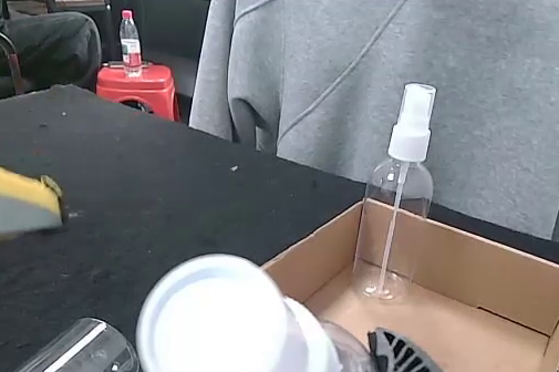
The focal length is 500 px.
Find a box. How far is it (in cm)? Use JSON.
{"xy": [492, 309], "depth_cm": 33.8}
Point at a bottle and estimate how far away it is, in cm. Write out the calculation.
Pixel: (399, 189)
Edges: (375, 297), (423, 85)
Size in pixels = √((423 − 375)² + (297 − 85)²) = 217 px
Real size ≈ 13.9 cm
Distance = focal length × real size ÷ size in pixels = 500 × 13.9 ÷ 217 = 32.0 cm
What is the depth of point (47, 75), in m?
1.70
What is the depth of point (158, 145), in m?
0.53
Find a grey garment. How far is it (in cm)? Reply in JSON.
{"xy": [302, 74], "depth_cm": 59.5}
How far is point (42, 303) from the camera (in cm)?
31.8
